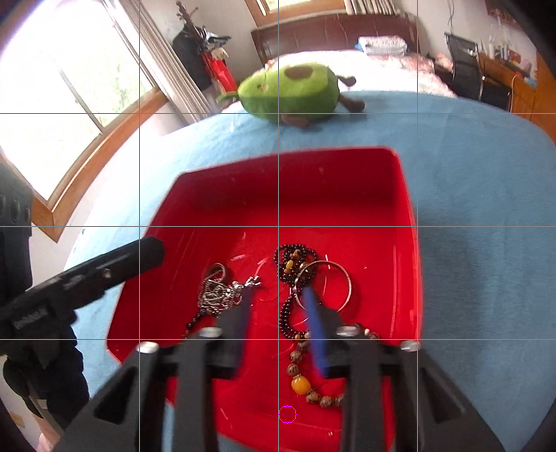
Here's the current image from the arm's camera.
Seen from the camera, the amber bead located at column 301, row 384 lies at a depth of 13.8cm.
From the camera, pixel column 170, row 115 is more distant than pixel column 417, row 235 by 135.2cm.
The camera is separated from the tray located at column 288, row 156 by 19.6cm.
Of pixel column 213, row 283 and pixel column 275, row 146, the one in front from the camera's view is pixel column 213, row 283.
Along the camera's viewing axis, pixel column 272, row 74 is 29.3cm out.
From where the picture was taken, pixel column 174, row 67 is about 125.8cm away.
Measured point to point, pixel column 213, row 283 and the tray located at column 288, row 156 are 15.1cm apart.
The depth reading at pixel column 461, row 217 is 16.3cm.
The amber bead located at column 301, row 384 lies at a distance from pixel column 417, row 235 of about 16.9cm.
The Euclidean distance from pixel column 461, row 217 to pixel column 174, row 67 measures 213.5cm.
